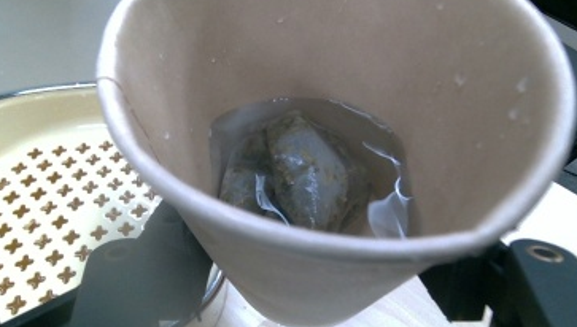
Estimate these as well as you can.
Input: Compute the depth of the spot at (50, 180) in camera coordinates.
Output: 18.0 cm.
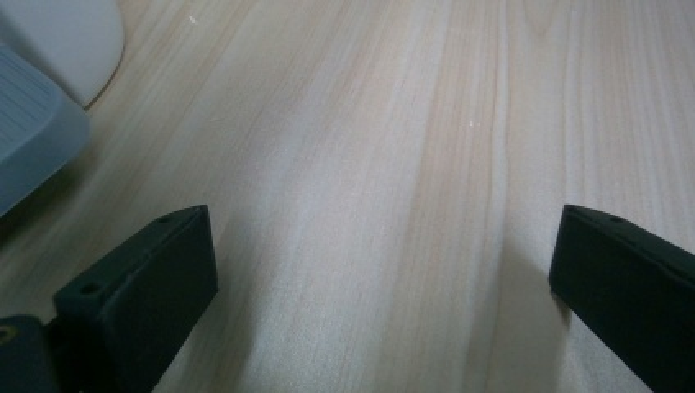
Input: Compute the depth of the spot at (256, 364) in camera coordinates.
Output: 8.9 cm.
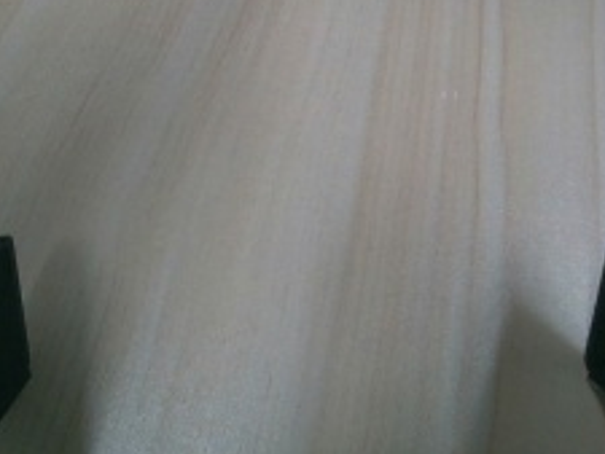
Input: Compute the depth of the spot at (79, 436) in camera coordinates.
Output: 8.9 cm.
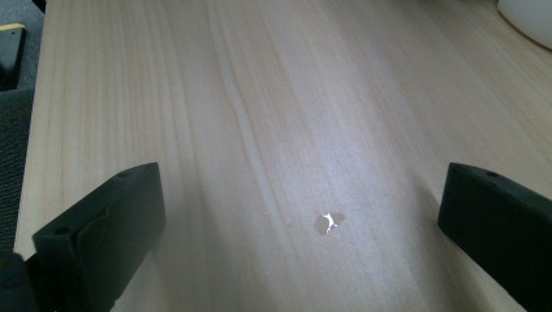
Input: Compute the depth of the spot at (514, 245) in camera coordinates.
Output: 6.0 cm.
